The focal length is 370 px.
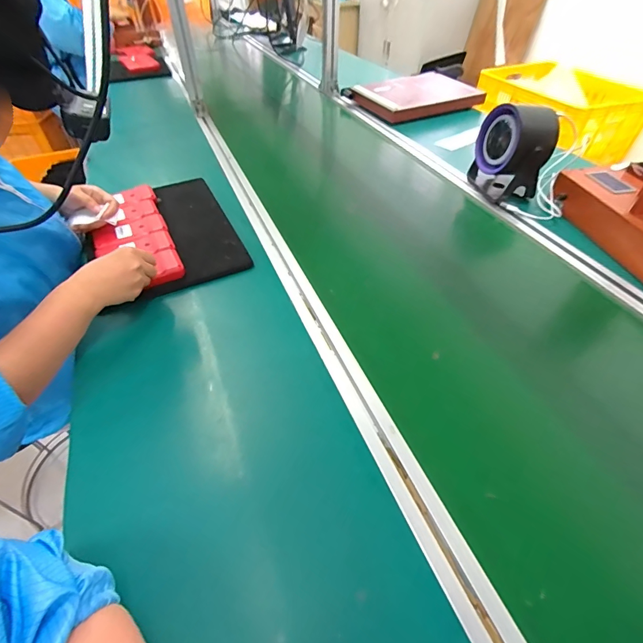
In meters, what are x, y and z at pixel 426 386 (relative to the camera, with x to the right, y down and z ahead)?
(0.170, 0.107, 0.605)

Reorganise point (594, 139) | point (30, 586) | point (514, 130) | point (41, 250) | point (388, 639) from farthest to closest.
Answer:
point (594, 139), point (514, 130), point (41, 250), point (388, 639), point (30, 586)

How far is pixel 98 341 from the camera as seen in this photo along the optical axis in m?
0.50

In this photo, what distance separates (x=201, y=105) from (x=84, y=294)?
0.99 metres

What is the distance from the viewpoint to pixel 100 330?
512 millimetres

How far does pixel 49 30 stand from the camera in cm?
169.5

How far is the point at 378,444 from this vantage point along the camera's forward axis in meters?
0.41

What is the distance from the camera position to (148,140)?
1.22m

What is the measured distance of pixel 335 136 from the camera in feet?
4.67

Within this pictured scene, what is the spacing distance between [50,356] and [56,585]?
30.6 centimetres

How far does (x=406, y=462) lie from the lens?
390 millimetres

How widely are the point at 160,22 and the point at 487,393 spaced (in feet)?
8.49

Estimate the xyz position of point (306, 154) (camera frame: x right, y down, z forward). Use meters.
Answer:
(-0.077, -0.799, 1.755)

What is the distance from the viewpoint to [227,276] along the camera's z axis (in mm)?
590

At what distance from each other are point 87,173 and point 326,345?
822mm

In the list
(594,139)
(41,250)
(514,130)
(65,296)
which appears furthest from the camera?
(594,139)

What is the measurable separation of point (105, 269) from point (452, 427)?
1.799ft

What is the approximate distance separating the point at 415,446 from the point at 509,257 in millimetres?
537

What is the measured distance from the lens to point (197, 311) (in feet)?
1.81

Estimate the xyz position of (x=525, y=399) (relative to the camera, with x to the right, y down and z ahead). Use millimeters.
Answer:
(293, 113, 542)

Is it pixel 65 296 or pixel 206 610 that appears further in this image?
pixel 65 296

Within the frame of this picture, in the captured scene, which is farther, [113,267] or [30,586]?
[113,267]
